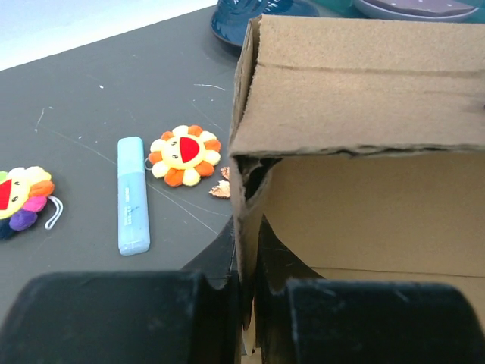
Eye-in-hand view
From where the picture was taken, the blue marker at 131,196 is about 25 cm away.
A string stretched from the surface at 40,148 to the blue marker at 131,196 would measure 14 cm.
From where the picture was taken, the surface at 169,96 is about 35 cm away.
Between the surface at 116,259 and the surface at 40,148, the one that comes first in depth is the surface at 116,259.
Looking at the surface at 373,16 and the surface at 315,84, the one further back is the surface at 373,16.
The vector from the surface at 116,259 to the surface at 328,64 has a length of 21 cm.
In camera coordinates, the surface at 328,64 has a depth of 8 cm.
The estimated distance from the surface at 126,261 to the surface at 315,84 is 21 cm.
